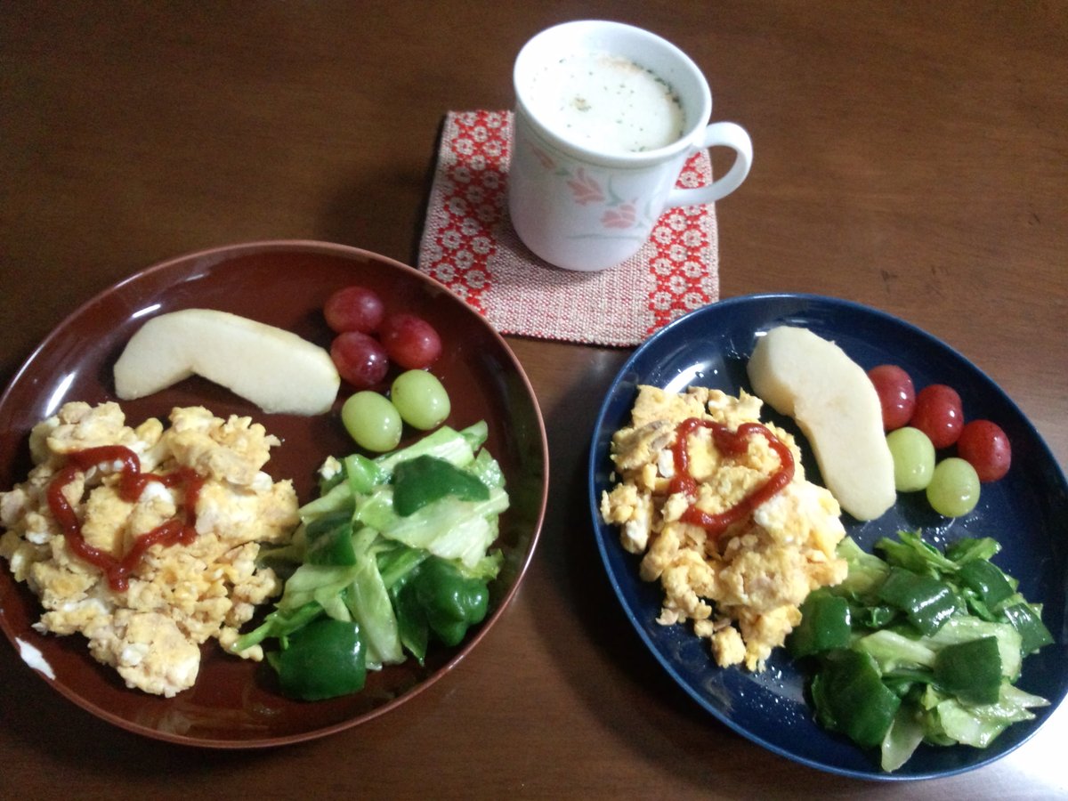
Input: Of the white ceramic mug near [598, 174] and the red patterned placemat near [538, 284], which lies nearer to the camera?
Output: The white ceramic mug is the nearer one.
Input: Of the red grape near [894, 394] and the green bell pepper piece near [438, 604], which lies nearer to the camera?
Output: The green bell pepper piece is the nearer one.
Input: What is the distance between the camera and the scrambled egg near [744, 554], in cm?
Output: Around 31.7 cm.
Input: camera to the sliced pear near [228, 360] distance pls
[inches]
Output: 12.9 in.
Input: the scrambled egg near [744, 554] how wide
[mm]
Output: About 70 mm, judging by the image.
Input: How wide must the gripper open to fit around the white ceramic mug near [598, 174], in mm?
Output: I'd say 83 mm.
